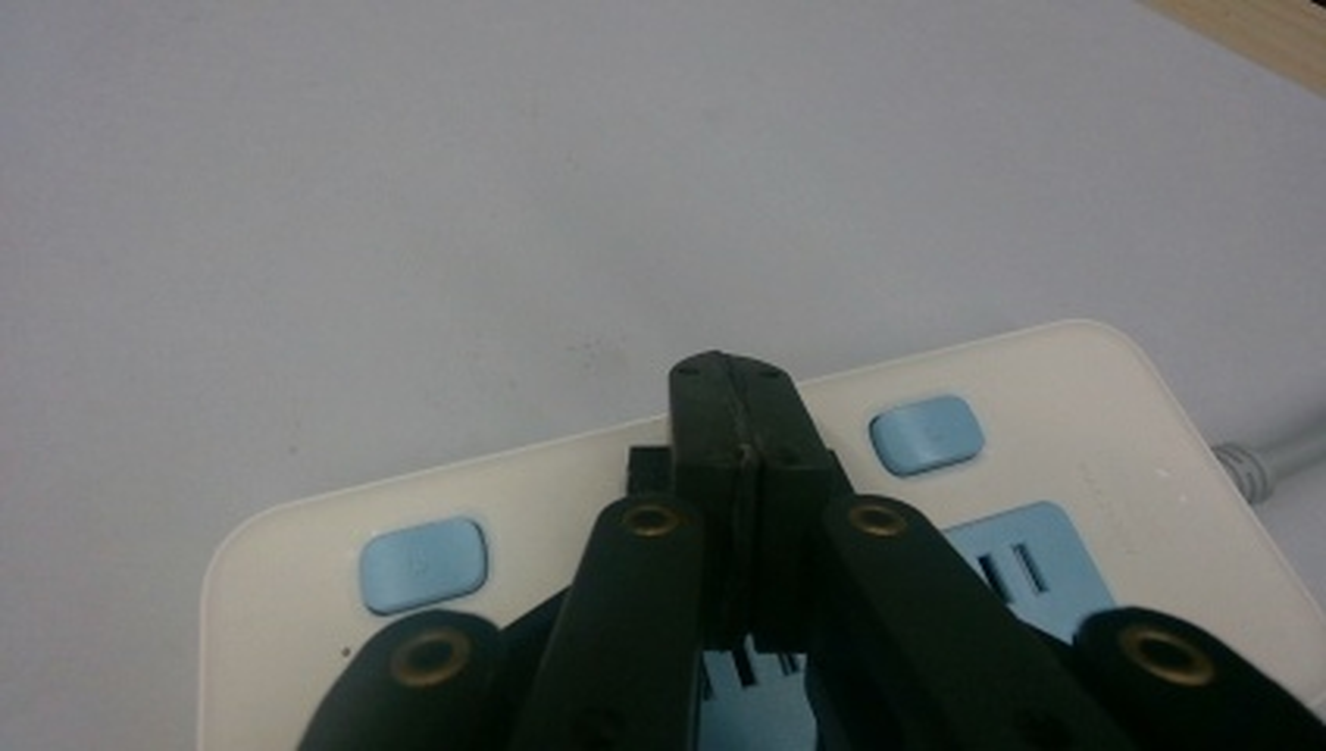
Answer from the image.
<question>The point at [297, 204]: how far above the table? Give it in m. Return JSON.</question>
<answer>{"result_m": 0.000}</answer>
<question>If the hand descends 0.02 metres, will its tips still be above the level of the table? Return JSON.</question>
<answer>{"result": true}</answer>
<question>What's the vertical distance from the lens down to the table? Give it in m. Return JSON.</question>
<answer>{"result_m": 0.134}</answer>
